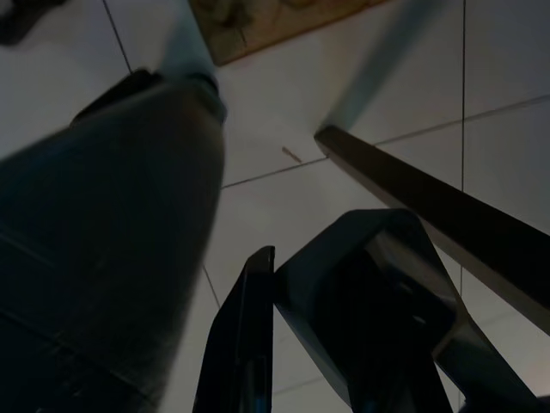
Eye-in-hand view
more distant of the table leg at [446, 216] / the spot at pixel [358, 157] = The spot at pixel [358, 157]
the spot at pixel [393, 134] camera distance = 63 centimetres
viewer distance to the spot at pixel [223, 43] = 53 centimetres
